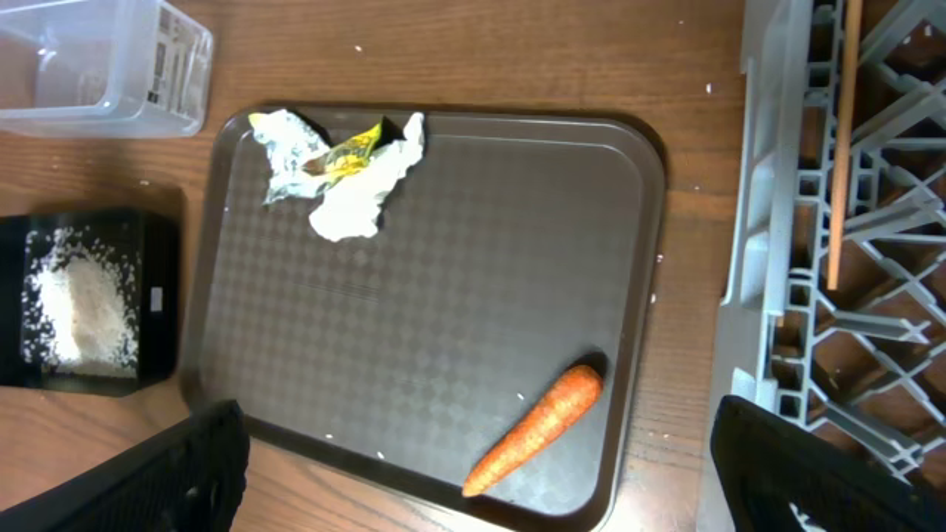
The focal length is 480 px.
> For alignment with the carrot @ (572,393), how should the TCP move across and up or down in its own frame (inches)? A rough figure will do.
3 to the right and 5 down
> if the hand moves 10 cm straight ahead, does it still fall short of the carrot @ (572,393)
yes
